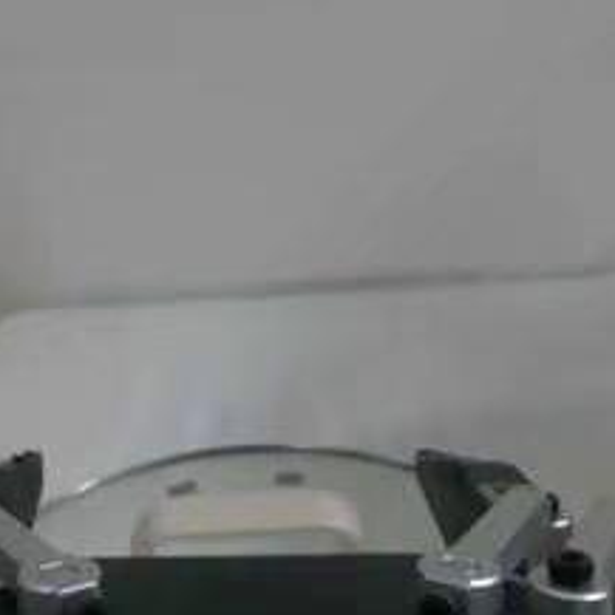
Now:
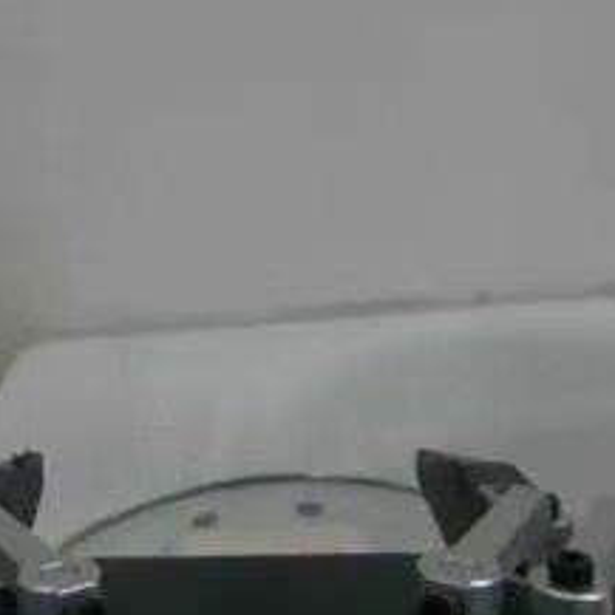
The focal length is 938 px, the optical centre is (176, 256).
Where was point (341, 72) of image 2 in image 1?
[329, 43]
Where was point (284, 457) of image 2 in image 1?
[263, 429]
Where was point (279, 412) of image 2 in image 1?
[258, 385]
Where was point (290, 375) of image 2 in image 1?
[270, 349]
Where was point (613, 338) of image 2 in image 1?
[595, 318]
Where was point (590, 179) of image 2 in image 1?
[577, 159]
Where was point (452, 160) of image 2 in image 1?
[438, 136]
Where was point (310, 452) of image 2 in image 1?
[289, 424]
